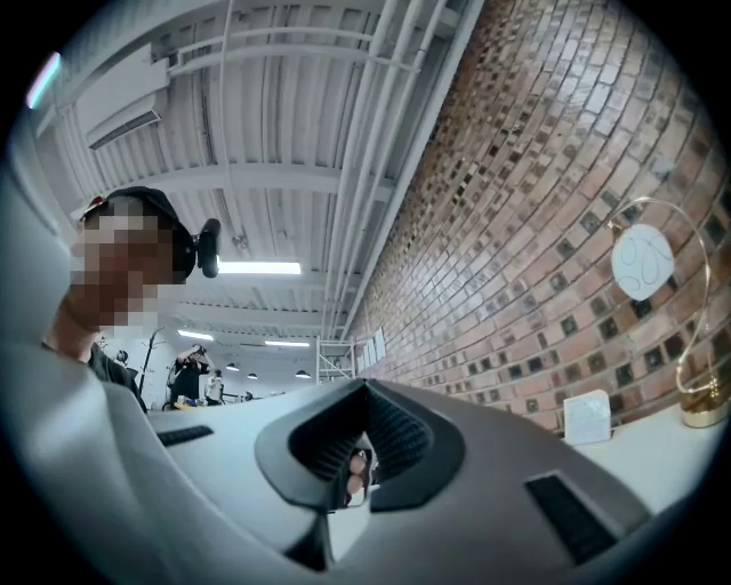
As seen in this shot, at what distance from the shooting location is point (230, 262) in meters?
1.76

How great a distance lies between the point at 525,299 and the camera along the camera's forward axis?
435 mm

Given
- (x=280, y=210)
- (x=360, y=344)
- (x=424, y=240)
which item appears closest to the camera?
(x=424, y=240)

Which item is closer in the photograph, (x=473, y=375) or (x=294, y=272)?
(x=473, y=375)

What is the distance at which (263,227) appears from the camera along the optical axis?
81.90 inches

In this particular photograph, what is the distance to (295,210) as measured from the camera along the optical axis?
6.406 feet

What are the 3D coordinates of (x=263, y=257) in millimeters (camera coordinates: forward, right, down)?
(2518, -1629, -527)

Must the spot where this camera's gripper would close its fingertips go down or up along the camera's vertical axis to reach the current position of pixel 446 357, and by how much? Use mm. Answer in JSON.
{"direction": "down", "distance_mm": 282}

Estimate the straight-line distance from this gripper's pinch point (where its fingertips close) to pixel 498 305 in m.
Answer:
0.66

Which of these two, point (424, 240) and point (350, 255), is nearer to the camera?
point (424, 240)

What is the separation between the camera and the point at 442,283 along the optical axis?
2.841 ft

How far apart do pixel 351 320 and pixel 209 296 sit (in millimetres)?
3334

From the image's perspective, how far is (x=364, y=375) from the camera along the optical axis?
2.17 m

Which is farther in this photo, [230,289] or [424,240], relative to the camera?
[230,289]

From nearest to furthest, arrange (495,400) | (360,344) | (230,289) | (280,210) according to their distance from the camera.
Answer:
(495,400), (280,210), (360,344), (230,289)

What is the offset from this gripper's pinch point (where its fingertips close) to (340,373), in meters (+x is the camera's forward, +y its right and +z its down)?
(2.524, -0.379, 1.289)

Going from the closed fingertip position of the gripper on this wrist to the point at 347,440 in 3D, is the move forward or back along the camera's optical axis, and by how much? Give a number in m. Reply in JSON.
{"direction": "back", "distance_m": 0.024}

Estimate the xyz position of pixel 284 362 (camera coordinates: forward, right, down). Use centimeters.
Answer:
(437.5, -222.9, 202.5)

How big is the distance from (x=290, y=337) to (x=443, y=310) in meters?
4.57

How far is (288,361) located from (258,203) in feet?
13.47

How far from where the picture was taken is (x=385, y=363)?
1.53m

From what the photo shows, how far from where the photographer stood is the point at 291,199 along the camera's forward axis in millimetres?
1821

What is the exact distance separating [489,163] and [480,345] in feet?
2.49

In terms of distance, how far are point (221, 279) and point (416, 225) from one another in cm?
326.3

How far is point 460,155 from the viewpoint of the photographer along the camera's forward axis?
0.69 metres

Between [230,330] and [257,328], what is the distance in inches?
37.75

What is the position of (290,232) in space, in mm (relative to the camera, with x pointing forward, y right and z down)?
(2210, -1021, -800)
